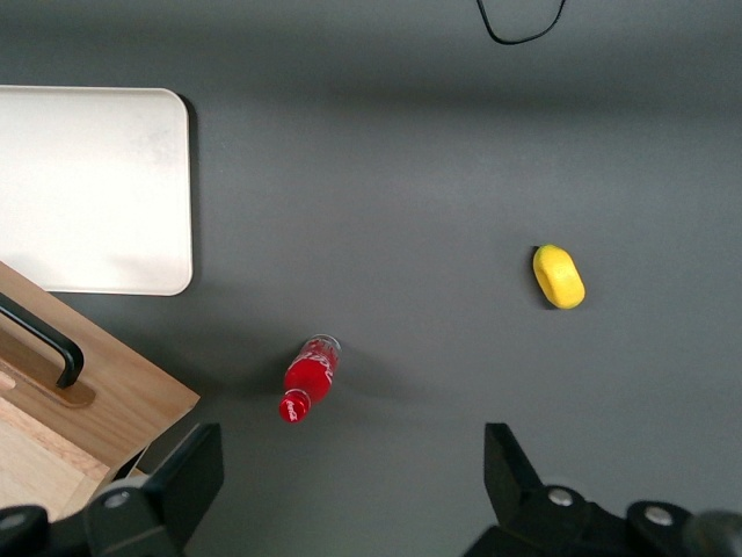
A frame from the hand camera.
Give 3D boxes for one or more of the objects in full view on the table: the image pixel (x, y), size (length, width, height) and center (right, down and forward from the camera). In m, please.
1. red soda bottle: [308, 378]; [0.049, 0.042, 0.188]; [-0.065, 0.104, 0.524] m
2. yellow lemon: [555, 272]; [0.081, 0.043, 0.053]; [0.233, -0.003, 0.566] m

